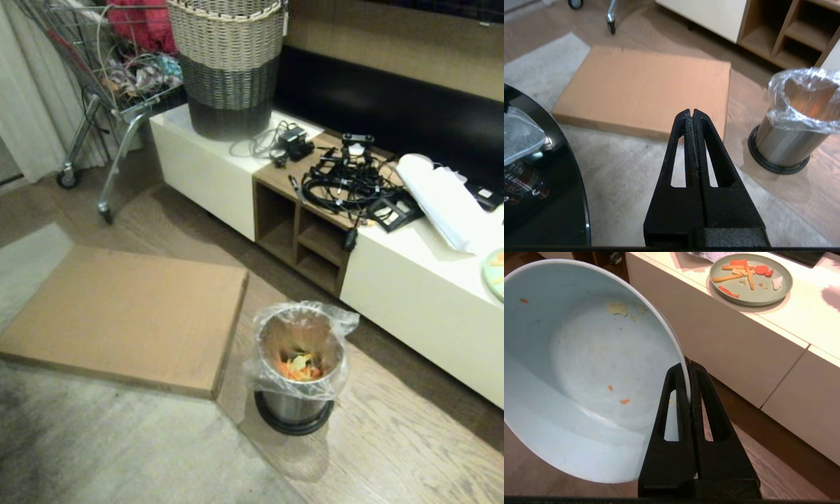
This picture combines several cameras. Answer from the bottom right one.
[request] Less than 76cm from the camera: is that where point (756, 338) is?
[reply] Yes.
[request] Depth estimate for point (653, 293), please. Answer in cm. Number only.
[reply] 71.4
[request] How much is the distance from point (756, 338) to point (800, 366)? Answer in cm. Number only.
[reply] 11.2
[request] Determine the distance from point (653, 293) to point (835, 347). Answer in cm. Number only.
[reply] 50.4
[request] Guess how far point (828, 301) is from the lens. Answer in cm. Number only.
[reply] 53.6
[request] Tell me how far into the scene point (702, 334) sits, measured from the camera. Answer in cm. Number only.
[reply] 67.4
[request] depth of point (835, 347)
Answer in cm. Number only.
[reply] 46.3
